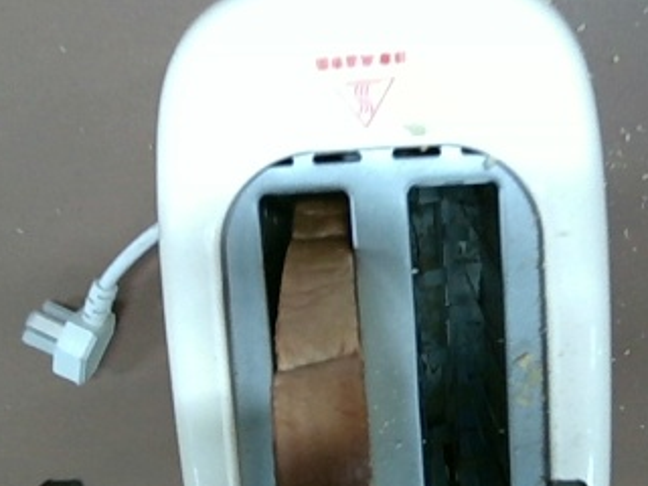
Can you estimate how far the toaster seen at (381, 51) is from the toast slice seen at (318, 436)? Measure in millimeters. Return JSON.
=> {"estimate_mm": 103}
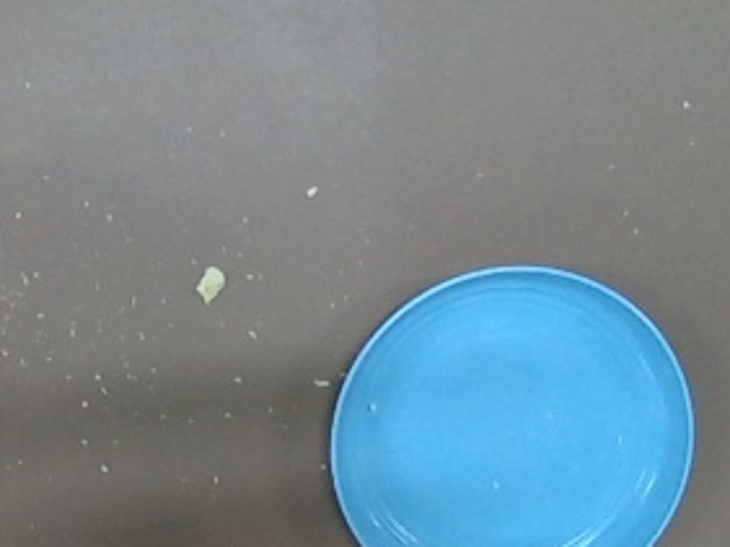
Can you estimate how far the surface at (374, 294) is from the surface at (671, 55)? Measure in millimeters. Return JSON.
=> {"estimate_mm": 202}
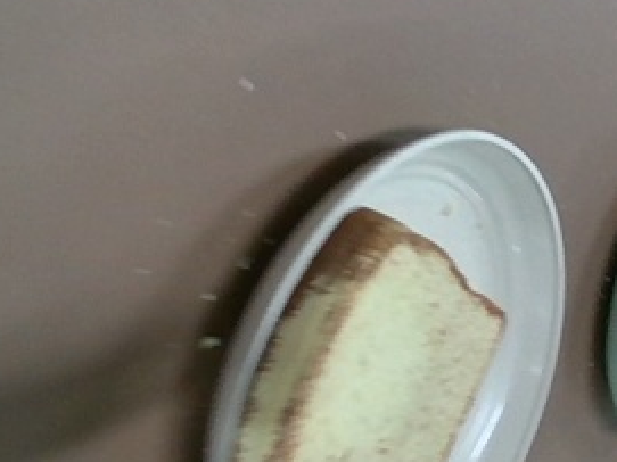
Can you estimate how far the plate seen at (520, 237) is from the surface at (137, 224)? Measure in millimeters. Return JSON.
=> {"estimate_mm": 185}
